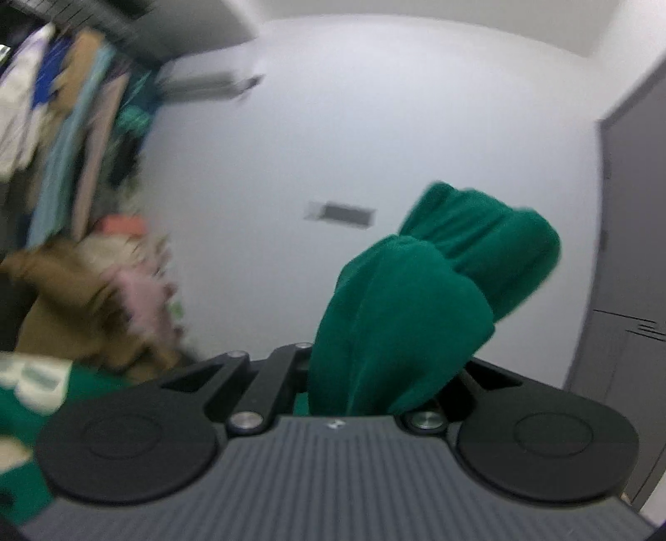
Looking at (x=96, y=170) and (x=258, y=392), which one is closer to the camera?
(x=258, y=392)

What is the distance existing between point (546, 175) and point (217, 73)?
2.074 metres

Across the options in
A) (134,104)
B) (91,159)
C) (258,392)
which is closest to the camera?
(258,392)

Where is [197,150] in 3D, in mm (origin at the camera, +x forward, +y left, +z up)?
(1841, 945, 740)

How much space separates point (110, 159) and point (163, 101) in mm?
905

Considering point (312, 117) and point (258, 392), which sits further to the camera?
point (312, 117)

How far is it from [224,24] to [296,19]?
0.534m

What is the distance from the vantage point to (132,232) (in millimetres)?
1702

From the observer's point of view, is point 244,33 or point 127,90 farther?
point 244,33

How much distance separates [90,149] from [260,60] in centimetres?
126.4

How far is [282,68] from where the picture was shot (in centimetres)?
174.2

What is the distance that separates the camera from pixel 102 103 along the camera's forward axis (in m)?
1.192

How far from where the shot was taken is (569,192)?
1.315 m

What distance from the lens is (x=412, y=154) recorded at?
1.537 m

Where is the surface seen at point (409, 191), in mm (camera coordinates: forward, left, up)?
(1534, -360, 356)

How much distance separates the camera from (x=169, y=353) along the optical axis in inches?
21.91

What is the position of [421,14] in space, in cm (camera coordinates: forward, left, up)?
(154.9, -55.7, 165.7)

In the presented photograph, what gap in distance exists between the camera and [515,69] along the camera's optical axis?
1403 millimetres

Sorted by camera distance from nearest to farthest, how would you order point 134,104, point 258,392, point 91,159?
point 258,392, point 91,159, point 134,104

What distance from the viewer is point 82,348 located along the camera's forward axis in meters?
0.413

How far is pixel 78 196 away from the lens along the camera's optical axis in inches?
47.15

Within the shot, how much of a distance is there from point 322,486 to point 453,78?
1.940m

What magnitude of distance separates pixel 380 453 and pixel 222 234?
185.1 centimetres
